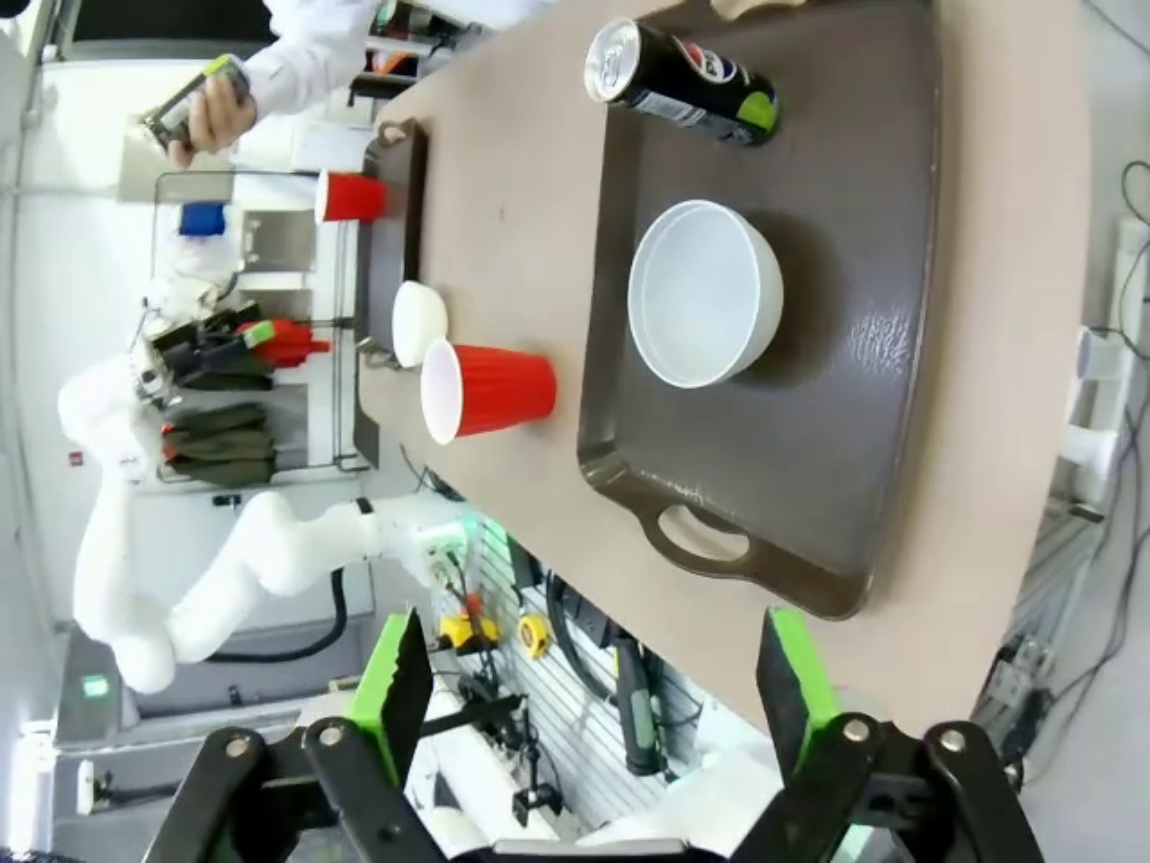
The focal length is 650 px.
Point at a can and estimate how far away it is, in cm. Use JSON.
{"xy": [640, 67], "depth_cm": 30.3}
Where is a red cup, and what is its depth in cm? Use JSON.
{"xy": [477, 391], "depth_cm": 56.8}
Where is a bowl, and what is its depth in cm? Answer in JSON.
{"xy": [705, 288], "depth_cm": 42.4}
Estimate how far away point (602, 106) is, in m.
0.524
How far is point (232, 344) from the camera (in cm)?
80.1
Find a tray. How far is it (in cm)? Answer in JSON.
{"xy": [784, 453], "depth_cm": 39.8}
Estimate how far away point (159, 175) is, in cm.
327.0
